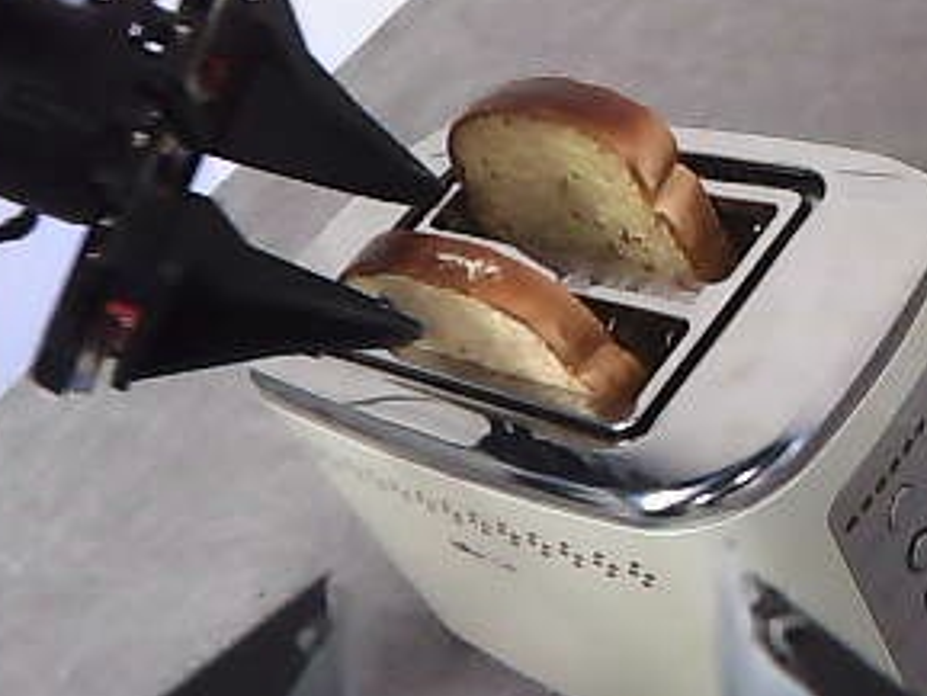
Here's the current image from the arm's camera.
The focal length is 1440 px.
How long is the bread at (492,312) in reality? A rough figure will do.
=> 99 mm
Depth estimate for the bread at (492,312), please. A rough figure will do.
=> 430 mm
What's the camera depth reading for the toaster? A rough figure will do.
=> 395 mm
